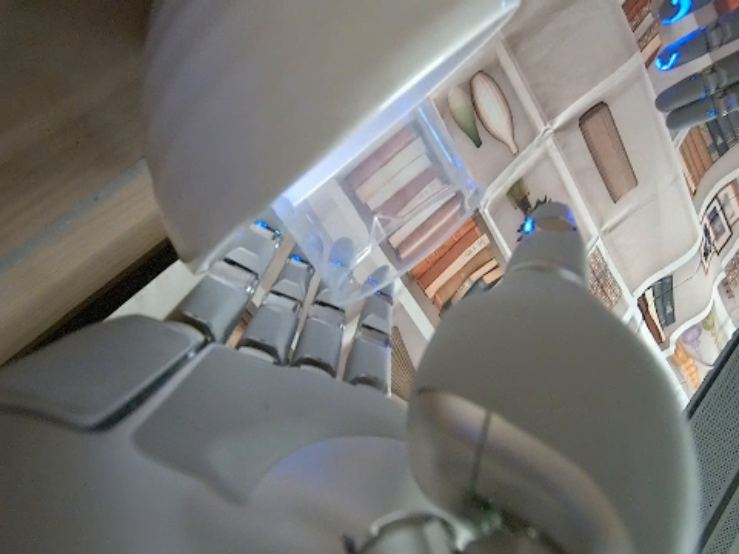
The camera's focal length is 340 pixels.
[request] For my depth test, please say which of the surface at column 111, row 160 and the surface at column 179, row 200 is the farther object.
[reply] the surface at column 111, row 160
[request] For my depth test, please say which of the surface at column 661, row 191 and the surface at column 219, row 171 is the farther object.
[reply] the surface at column 661, row 191
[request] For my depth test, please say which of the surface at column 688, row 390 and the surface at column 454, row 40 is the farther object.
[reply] the surface at column 688, row 390
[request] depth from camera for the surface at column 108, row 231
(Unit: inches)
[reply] roughly 9.4 in
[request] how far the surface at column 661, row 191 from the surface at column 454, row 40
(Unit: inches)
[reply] roughly 30.5 in
